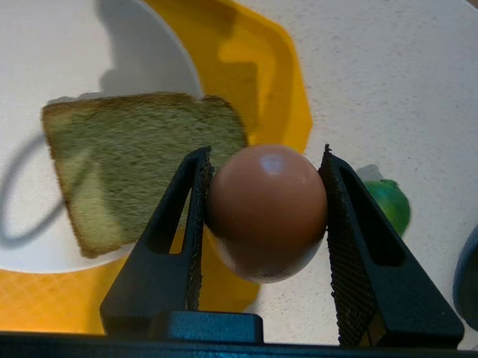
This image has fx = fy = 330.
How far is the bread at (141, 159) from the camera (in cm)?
22.5
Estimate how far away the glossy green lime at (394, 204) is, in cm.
31.8
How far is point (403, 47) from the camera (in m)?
0.339
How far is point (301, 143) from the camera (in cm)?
27.5
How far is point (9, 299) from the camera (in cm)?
23.6
